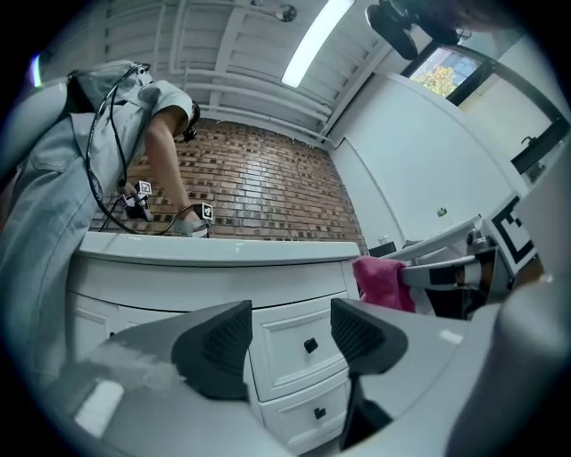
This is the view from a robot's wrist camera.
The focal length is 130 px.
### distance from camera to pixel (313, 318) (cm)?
29 cm.

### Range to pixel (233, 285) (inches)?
10 in.

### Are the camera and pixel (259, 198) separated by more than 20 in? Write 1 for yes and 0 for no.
1

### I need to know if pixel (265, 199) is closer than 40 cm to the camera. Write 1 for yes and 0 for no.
0

